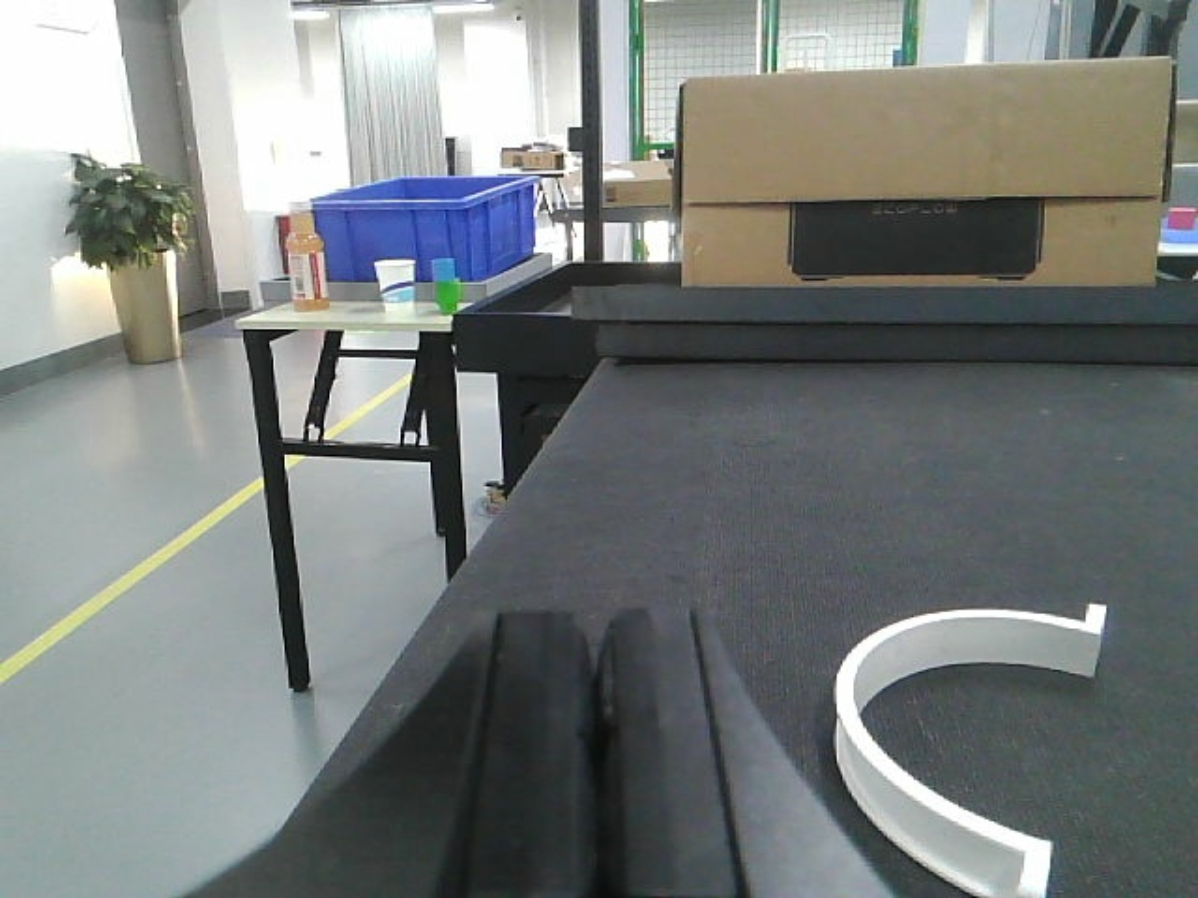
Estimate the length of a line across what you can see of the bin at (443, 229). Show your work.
True size ≈ 46.2 cm
Opposite edges: (317, 229), (534, 229)
Apparent size = 534 - 317 = 217 px
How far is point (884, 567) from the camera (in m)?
0.523
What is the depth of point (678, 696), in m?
0.089
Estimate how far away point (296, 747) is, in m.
1.684
